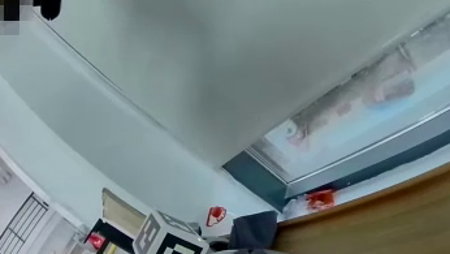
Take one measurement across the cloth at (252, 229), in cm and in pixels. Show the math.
Actual span ~ 8.4 cm
Opposite edges: (232, 229), (277, 229)
Span in the image = 277 - 232 = 45 px
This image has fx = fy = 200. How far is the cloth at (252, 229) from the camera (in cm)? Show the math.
Depth = focal length * actual span / span in the image = 200 * 8.4 / 45 = 37.3 cm
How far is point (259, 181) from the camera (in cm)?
75.2
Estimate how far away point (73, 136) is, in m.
0.416
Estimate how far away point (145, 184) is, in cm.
50.5
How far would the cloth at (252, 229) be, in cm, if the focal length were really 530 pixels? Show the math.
Depth = focal length * actual span / span in the image = 530 * 8.4 / 45 = 98.9 cm
